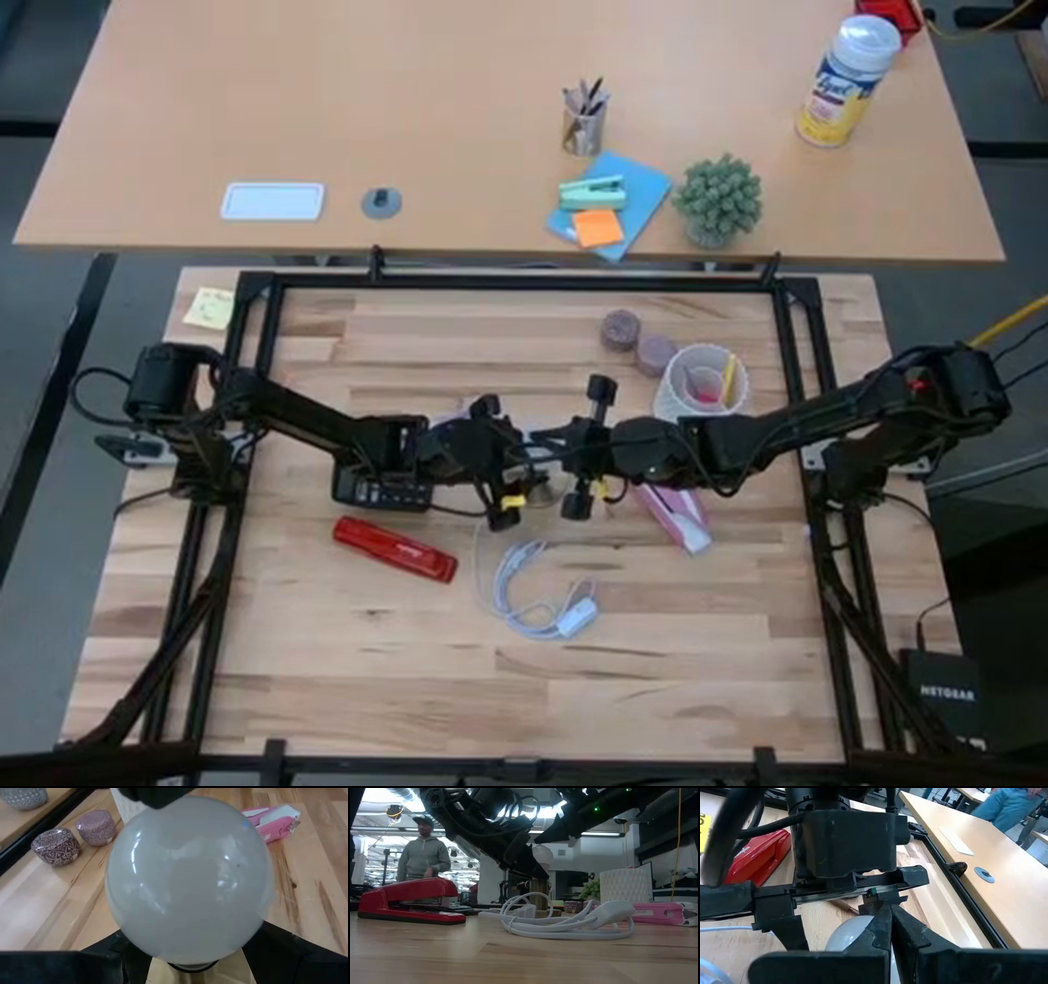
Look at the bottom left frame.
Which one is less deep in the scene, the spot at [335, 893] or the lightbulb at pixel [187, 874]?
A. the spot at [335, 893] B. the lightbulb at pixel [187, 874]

B

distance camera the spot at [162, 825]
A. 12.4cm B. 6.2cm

B

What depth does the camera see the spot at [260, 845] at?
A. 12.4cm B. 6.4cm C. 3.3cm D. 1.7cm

B

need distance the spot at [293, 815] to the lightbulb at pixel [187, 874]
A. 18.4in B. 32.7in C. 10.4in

C

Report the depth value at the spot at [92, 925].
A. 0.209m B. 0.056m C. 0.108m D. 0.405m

A

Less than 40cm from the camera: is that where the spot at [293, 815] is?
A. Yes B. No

A

